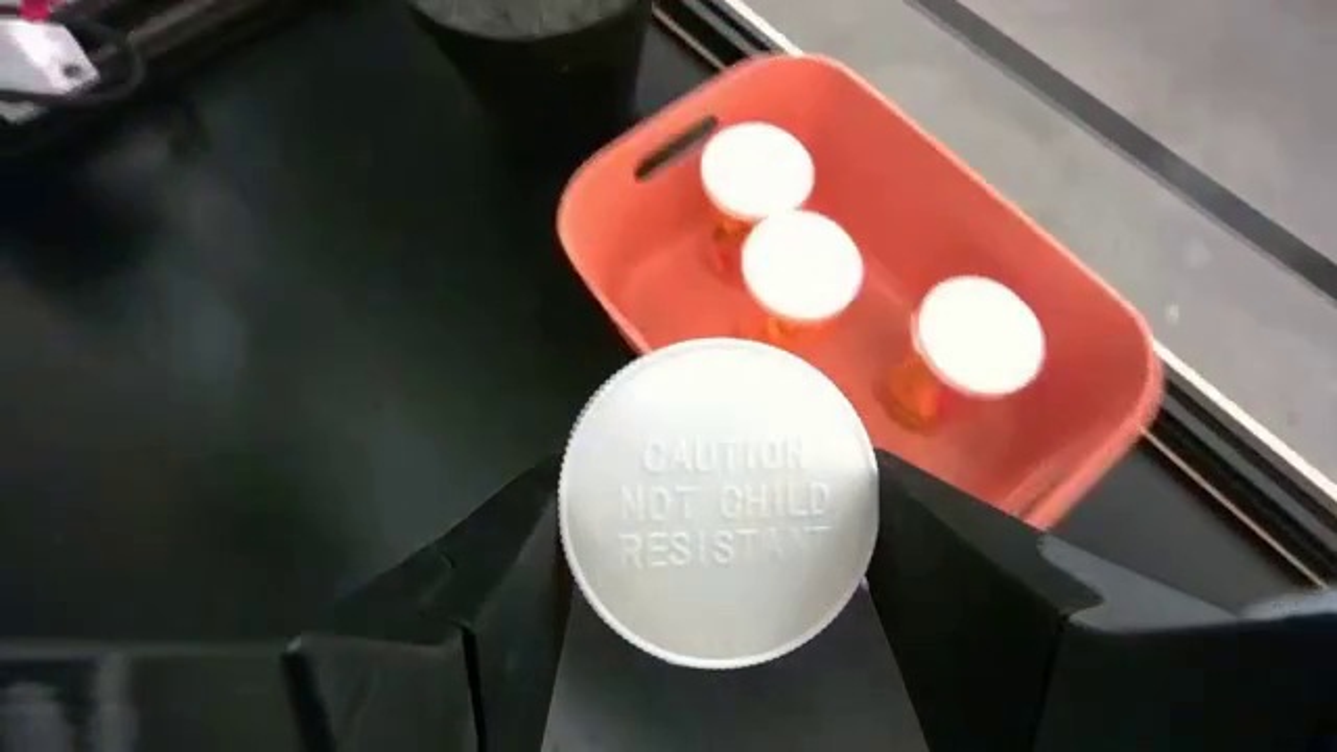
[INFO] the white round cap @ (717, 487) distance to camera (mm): 94
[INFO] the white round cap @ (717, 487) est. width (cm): 4
